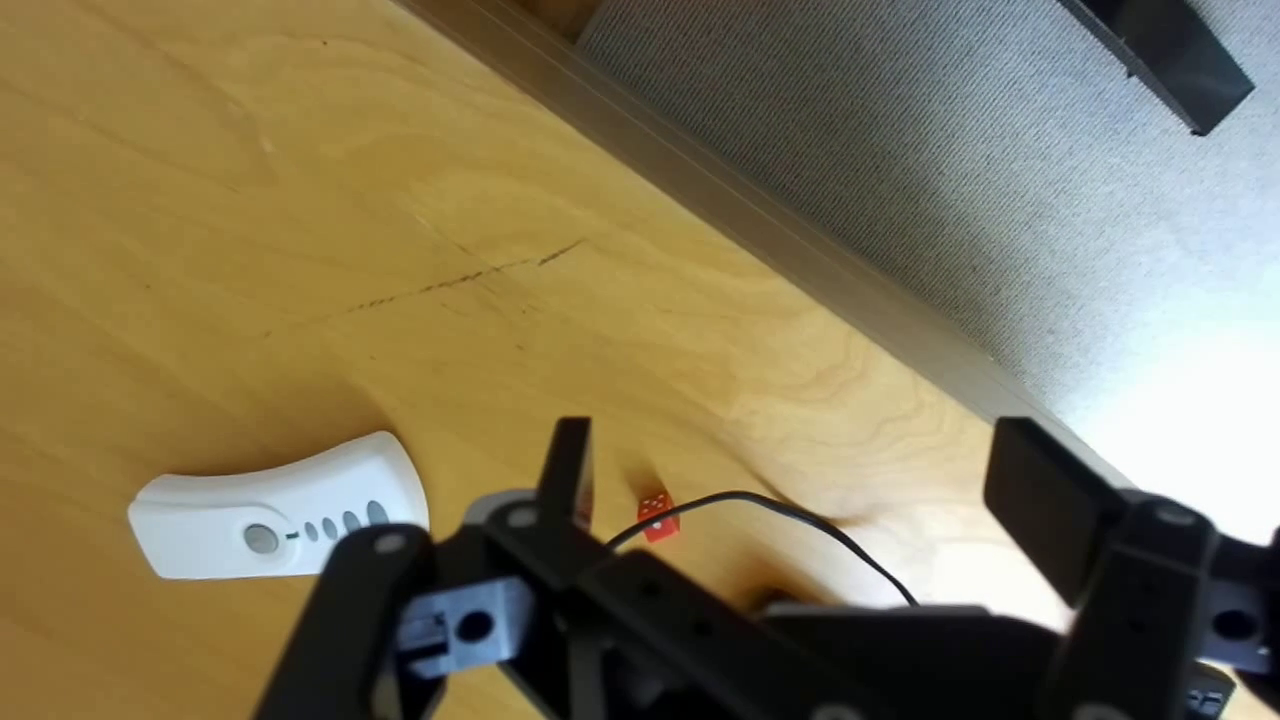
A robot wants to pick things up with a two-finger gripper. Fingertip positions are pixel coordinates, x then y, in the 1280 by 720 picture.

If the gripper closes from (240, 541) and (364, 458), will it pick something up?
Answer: No

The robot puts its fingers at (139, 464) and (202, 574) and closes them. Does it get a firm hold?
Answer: No

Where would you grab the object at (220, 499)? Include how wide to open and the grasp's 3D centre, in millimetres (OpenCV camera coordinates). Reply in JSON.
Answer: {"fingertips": [[265, 423], [333, 572]], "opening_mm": 81, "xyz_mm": [-159, 64, 341]}

